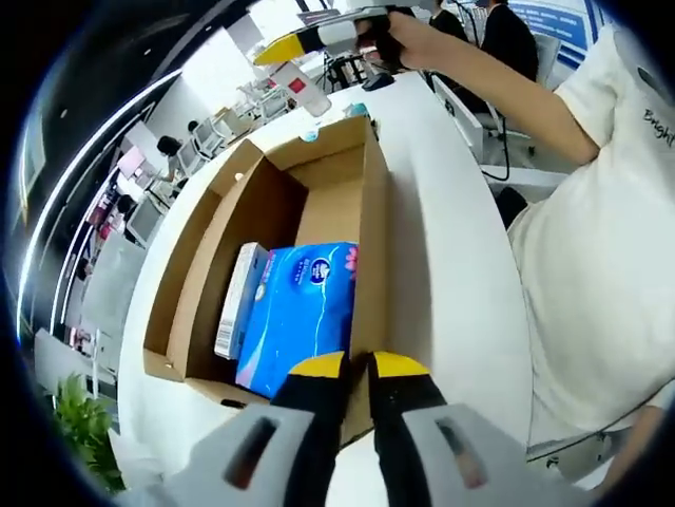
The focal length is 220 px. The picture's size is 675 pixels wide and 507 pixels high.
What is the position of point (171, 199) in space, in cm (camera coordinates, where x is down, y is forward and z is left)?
(-91.5, 255.8, 289.0)

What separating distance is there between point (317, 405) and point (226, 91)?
563.2 cm

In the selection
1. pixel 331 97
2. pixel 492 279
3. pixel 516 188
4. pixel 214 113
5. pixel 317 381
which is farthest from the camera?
pixel 214 113

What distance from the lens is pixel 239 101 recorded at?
316.3 centimetres

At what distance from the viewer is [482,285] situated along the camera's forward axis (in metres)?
0.172

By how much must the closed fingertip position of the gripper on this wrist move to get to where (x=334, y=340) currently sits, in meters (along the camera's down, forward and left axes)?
(0.005, 0.017, 0.010)

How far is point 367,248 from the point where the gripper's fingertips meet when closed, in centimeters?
6.4

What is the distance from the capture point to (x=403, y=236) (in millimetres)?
228

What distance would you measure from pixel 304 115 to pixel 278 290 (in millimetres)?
612

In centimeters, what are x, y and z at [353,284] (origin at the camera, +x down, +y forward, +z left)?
(2.0, 16.1, 0.0)

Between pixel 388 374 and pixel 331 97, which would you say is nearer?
pixel 388 374

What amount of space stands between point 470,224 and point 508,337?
11.8 cm

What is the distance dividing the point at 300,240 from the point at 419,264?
0.152 m

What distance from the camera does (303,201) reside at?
0.317 m

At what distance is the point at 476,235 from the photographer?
196 mm

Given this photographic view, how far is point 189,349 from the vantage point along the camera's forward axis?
146 mm

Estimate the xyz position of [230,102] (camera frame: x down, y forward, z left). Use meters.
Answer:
(-3.409, 3.487, 2.731)

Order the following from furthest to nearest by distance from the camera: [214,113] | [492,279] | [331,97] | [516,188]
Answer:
[214,113] → [331,97] → [516,188] → [492,279]

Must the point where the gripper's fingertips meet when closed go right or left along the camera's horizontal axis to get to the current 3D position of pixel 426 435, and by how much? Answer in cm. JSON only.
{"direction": "right", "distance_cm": 2.3}

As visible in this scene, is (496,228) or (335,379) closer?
(335,379)

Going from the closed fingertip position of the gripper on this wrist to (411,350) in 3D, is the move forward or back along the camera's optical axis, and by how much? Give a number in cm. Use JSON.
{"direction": "forward", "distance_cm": 4.5}

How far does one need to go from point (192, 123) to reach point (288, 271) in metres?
3.722

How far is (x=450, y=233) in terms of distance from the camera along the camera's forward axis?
0.208 metres

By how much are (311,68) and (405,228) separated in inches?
90.91

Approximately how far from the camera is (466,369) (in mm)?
144

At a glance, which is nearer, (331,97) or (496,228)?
(496,228)

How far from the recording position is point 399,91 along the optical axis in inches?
17.25
